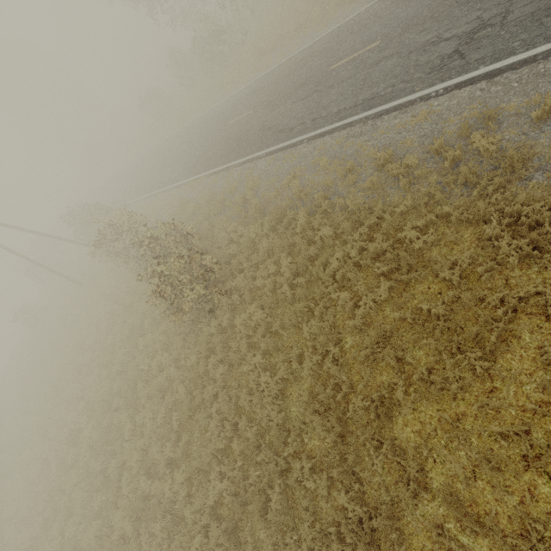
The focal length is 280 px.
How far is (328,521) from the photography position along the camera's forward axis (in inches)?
220

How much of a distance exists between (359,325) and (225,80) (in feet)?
74.6

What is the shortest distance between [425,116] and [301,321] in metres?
7.05

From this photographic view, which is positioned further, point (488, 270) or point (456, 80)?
point (456, 80)

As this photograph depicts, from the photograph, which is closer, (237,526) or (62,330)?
(237,526)

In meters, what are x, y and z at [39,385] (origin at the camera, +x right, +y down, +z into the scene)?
(-17.13, 7.96, 19.97)

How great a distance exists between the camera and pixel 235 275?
11109 millimetres

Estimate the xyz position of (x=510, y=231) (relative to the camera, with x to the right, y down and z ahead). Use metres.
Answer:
(4.91, -0.93, 5.77)

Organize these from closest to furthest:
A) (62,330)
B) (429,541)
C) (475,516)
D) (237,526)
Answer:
(475,516) → (429,541) → (237,526) → (62,330)

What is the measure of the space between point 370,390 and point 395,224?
4266 mm

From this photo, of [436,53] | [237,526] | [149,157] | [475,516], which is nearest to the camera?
[475,516]

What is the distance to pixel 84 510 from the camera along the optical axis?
1026 cm

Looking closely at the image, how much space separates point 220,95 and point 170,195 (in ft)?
30.6

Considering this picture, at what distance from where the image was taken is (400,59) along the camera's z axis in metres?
9.48

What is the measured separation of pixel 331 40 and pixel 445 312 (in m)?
14.4

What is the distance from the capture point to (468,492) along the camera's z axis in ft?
15.1

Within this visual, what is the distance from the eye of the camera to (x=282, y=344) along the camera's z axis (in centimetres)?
816

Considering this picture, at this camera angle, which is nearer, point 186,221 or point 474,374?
point 474,374

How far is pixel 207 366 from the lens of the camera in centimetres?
979

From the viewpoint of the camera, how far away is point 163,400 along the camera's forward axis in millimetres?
10469

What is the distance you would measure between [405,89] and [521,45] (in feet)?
9.10

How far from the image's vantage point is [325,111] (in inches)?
440
